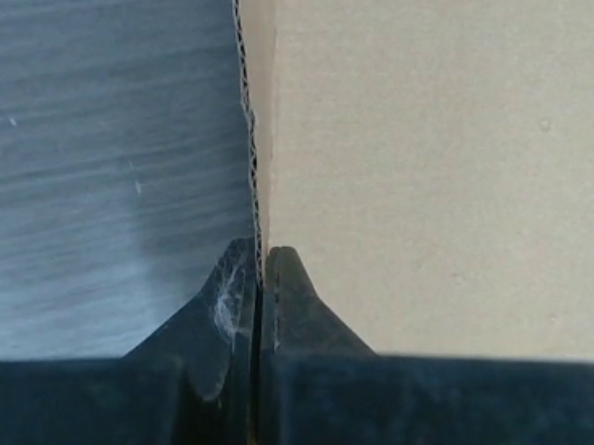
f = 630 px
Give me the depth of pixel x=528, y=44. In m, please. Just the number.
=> 0.234
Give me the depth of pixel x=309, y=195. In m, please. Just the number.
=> 0.224
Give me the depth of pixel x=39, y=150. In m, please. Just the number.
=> 0.247
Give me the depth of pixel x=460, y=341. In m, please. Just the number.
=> 0.251
